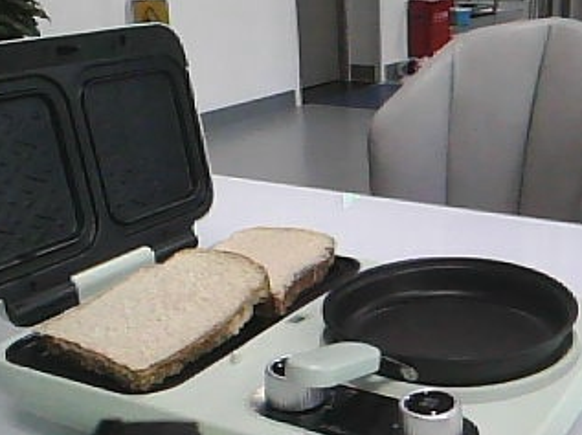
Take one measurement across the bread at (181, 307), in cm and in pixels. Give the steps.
Physical size ≈ 13.3 cm
Edges: (80, 364), (257, 266)
Size in the image = √((257 − 80)² + (364 − 266)²) = 202 px
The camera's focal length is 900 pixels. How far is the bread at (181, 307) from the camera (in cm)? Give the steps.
Distance = focal length × physical size ÷ size in the image = 900 × 13.3 ÷ 202 = 59.3 cm
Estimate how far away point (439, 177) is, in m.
1.52
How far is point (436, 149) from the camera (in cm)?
151.0
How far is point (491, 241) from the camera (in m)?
0.93
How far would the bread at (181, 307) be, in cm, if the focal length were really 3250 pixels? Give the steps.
Distance = focal length × physical size ÷ size in the image = 3250 × 13.3 ÷ 202 = 214.0 cm
